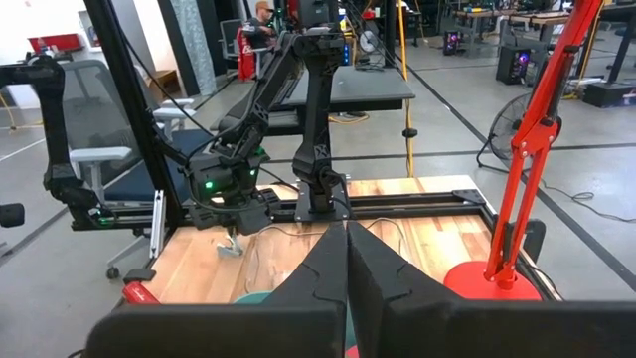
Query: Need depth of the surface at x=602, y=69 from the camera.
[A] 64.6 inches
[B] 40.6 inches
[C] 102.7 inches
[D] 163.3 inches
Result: D
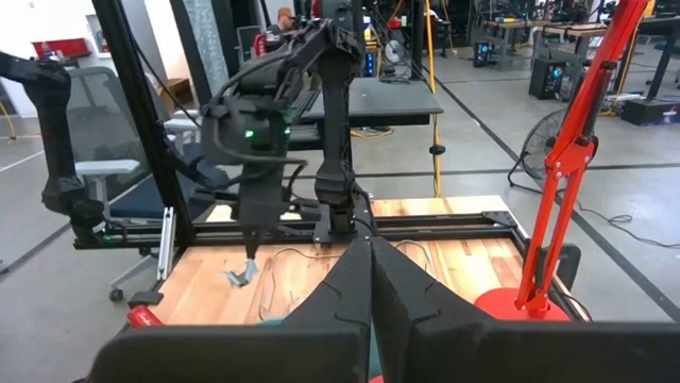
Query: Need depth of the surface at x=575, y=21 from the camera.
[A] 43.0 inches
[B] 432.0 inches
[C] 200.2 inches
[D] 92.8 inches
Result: C
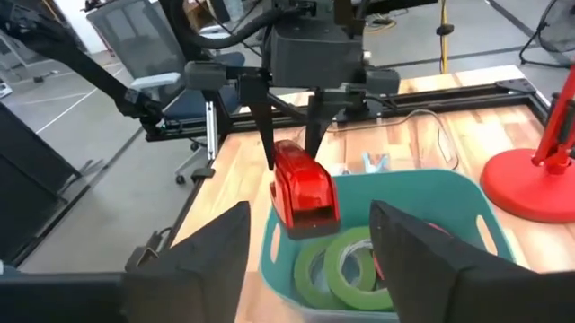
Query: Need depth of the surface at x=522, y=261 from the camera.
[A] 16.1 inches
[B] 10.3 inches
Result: A
